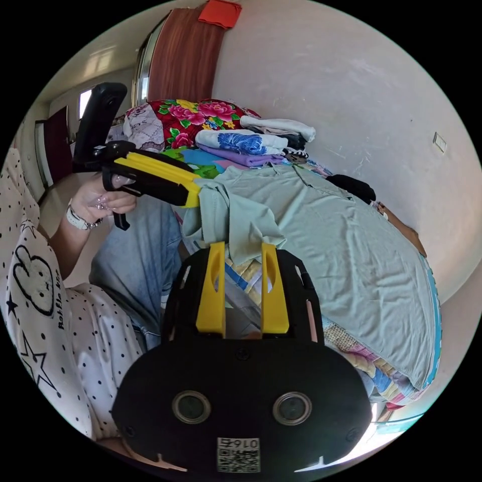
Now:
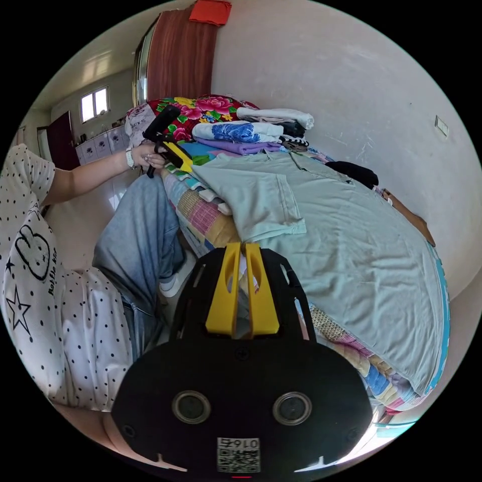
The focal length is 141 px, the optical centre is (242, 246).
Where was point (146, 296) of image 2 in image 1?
[152, 315]
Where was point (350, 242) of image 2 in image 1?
[359, 263]
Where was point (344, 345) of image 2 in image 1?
[354, 353]
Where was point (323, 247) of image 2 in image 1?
[340, 271]
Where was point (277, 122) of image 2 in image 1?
[281, 134]
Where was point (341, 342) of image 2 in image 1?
[352, 352]
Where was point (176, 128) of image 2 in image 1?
[179, 133]
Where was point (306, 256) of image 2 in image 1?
[328, 279]
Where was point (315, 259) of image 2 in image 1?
[335, 282]
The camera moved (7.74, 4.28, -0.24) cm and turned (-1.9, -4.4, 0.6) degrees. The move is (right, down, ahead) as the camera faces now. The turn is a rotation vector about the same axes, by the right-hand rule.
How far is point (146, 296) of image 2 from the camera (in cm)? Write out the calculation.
Match in image 1: (152, 315)
Lens distortion: too large to triangulate
Estimated depth ≈ 44.1 cm
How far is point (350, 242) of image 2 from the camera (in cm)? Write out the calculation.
Match in image 1: (359, 263)
Lens distortion: too large to triangulate
Estimated depth ≈ 28.2 cm
